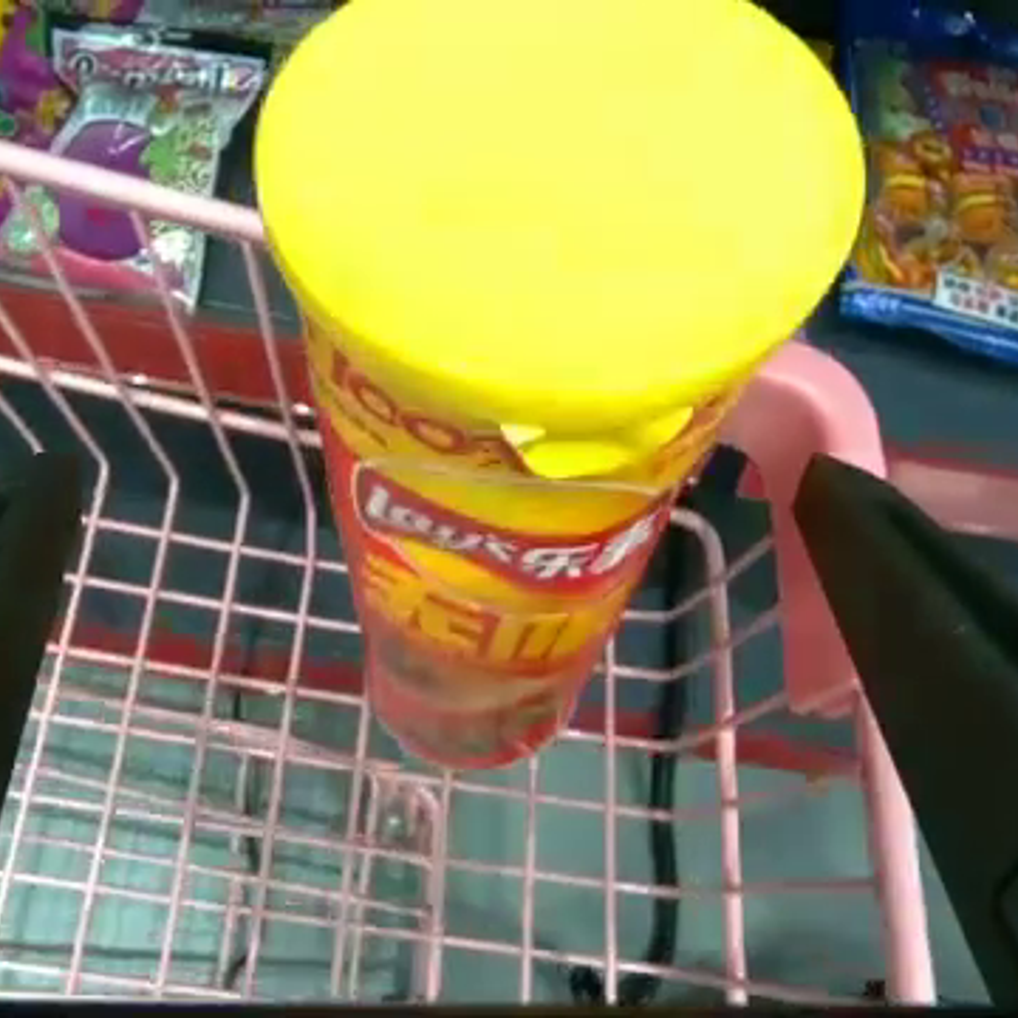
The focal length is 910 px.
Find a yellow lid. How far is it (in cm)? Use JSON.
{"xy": [561, 185], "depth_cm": 11.1}
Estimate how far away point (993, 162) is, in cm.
50.5
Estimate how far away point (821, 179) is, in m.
0.111
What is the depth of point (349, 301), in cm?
10.7
